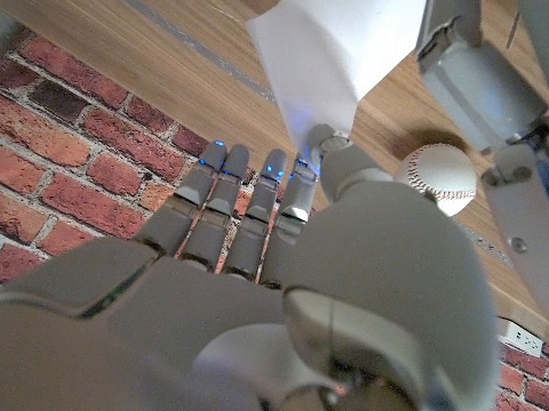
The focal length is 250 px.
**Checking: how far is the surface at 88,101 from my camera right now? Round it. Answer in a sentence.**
The camera is separated from the surface at 88,101 by 48 cm.

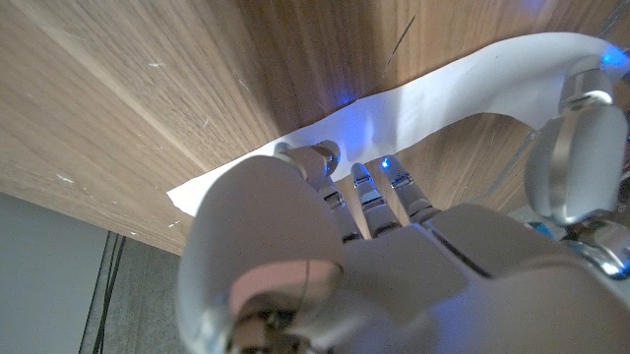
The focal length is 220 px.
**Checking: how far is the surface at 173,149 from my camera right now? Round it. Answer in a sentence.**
The camera is separated from the surface at 173,149 by 14 cm.

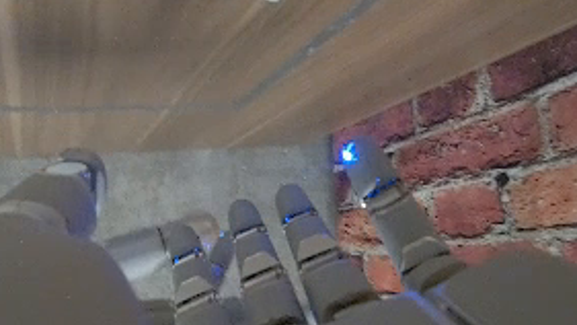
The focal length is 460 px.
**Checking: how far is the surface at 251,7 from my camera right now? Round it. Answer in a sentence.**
The camera is separated from the surface at 251,7 by 35 cm.

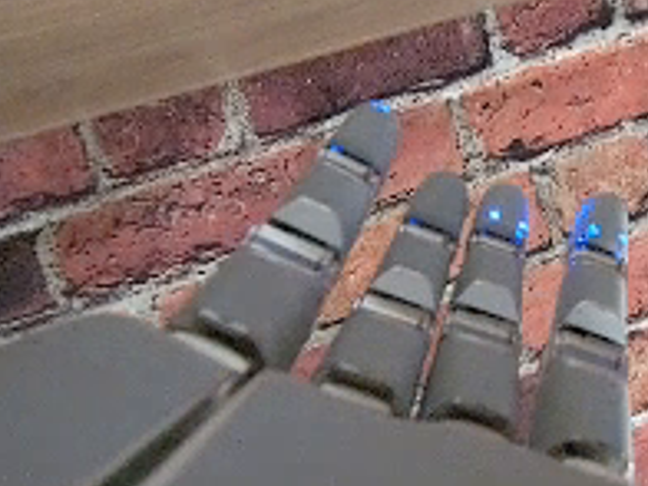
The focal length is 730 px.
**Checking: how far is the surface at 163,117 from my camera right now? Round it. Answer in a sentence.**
The camera is separated from the surface at 163,117 by 58 cm.

